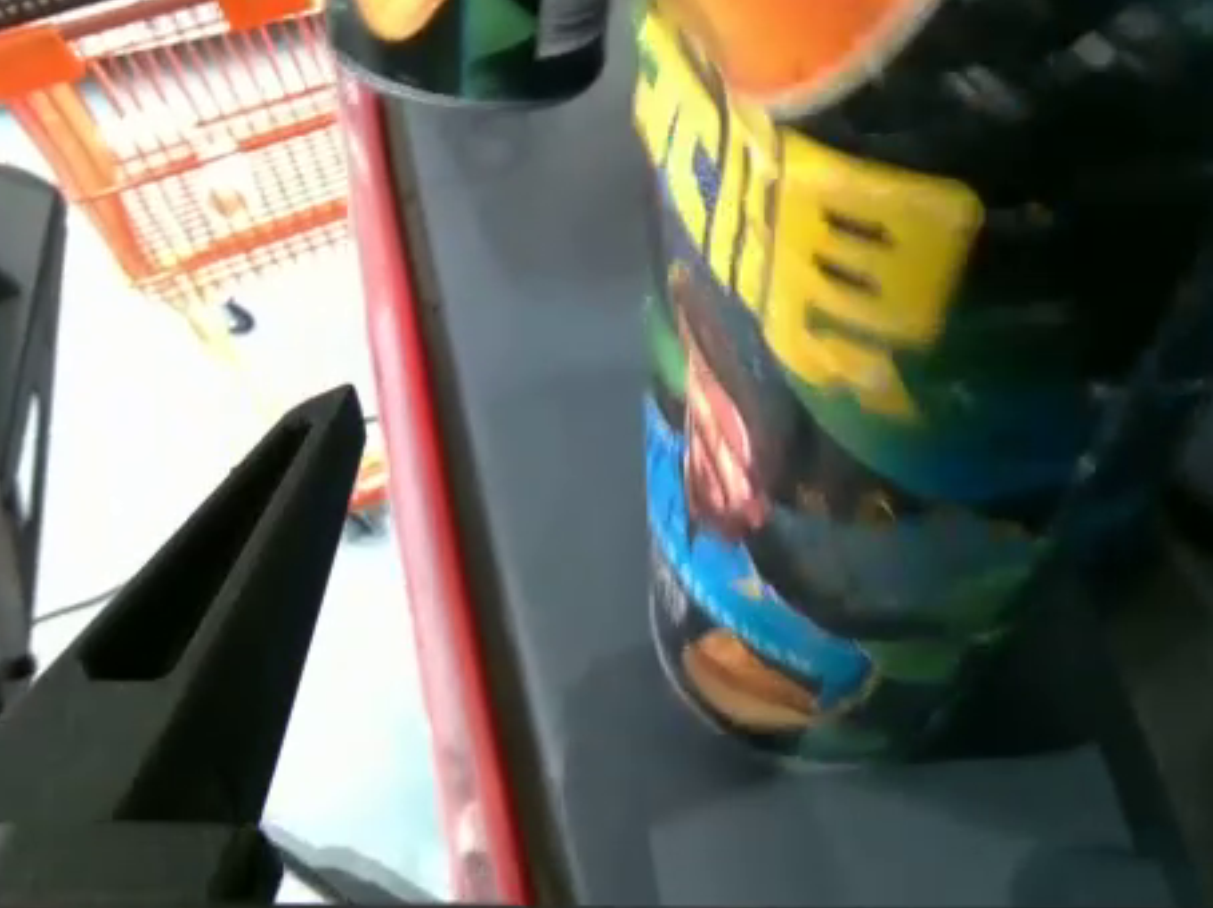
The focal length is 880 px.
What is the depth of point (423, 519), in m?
0.209
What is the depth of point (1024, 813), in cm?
16.4
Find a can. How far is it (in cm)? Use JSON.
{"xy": [452, 33], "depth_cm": 18.3}
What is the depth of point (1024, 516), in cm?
9.1
